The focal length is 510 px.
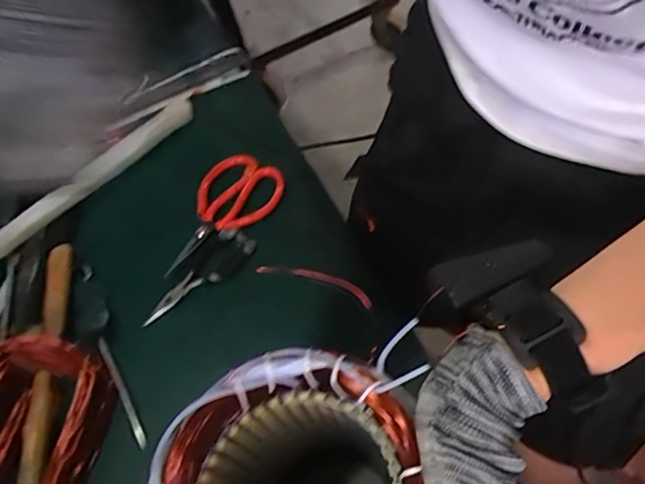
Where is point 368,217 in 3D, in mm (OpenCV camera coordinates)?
(48, -25, 524)

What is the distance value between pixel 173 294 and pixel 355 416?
0.28 metres

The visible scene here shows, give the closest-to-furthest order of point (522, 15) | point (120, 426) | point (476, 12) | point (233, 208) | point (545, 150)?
point (522, 15)
point (476, 12)
point (545, 150)
point (120, 426)
point (233, 208)

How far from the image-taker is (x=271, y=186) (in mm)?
576

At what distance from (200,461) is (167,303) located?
0.819 feet

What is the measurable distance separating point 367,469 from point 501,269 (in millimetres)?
203

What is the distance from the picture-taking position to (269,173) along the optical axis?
1.908 ft

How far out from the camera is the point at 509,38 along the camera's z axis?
24.9cm

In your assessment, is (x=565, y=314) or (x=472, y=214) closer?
(x=565, y=314)

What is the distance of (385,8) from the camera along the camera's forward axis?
1663mm

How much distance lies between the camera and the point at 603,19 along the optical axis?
0.19 meters

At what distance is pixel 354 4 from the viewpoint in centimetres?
217.0

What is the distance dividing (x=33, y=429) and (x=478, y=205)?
1.318ft

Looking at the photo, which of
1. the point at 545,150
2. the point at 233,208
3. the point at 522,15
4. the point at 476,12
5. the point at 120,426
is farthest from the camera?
the point at 233,208

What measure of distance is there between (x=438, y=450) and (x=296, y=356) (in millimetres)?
91

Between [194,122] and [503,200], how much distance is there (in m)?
0.41

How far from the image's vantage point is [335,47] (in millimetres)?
1807

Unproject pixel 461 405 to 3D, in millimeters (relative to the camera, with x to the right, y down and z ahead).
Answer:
(66, 77, 237)

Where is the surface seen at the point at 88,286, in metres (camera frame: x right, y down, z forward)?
(-0.239, 0.045, 0.539)

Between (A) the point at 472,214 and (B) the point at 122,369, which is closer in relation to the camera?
(A) the point at 472,214

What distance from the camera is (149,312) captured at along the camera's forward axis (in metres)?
0.51

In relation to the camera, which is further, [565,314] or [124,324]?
[124,324]

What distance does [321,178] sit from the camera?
1.924ft
